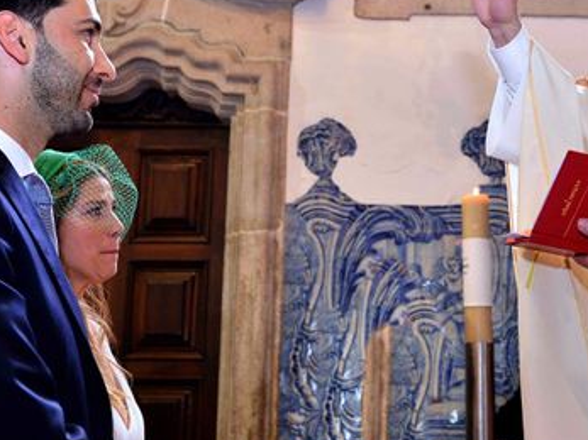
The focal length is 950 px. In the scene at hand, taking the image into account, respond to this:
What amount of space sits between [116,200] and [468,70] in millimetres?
3318

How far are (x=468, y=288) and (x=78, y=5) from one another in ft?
9.76

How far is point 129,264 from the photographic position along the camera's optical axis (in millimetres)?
5529

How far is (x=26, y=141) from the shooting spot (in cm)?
168

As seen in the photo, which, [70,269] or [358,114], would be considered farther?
[358,114]

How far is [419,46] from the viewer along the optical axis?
18.2ft

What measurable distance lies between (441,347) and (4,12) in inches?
149

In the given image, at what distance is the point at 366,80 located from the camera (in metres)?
5.51

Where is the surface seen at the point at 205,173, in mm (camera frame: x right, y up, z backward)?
(-522, 276, -5697)

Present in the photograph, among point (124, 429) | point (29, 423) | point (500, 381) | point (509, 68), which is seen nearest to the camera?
point (29, 423)

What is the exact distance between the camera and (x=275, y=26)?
5.59 m

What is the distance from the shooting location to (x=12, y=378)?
4.12 ft

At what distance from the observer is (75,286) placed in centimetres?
245

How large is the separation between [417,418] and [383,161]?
1454 millimetres

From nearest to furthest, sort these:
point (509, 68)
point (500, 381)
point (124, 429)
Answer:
point (124, 429)
point (509, 68)
point (500, 381)

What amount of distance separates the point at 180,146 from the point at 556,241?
398 centimetres

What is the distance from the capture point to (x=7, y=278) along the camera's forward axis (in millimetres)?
1349

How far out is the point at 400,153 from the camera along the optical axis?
17.7 feet

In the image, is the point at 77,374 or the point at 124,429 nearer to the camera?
the point at 77,374

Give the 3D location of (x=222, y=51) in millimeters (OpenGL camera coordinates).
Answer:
(-407, 971, -5530)

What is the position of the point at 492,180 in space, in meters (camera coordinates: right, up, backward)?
(1.12, 0.22, -5.31)

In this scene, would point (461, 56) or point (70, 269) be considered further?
point (461, 56)

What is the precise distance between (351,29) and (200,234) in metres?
1.49
